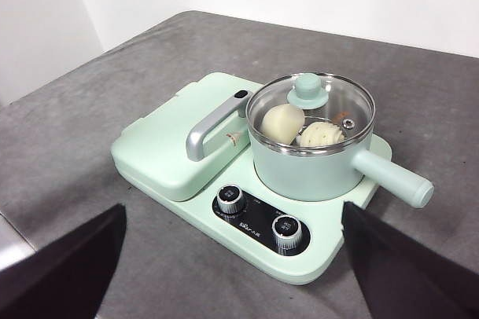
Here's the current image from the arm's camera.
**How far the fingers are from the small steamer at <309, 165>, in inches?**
11.5 in.

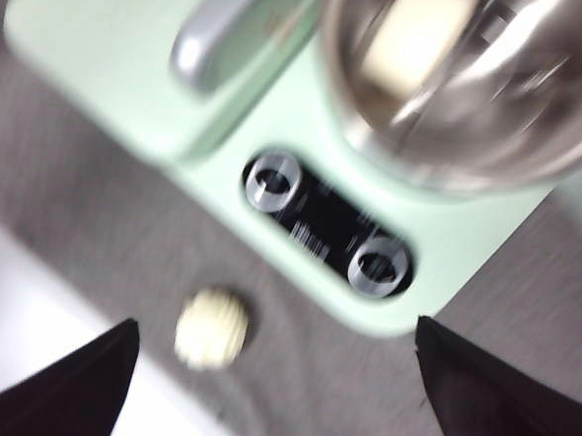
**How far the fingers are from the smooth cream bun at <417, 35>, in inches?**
7.0 in.

